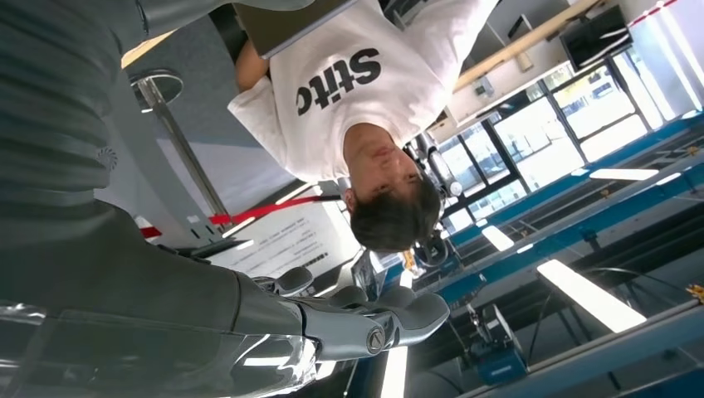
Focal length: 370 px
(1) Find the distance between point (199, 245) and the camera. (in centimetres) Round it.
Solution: The depth is 144 centimetres.
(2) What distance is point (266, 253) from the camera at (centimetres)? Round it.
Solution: 817 centimetres, roughly.
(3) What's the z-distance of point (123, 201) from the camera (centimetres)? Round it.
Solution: It's roughly 146 centimetres from the lens.
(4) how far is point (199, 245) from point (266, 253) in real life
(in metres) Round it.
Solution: Roughly 6.93 metres.
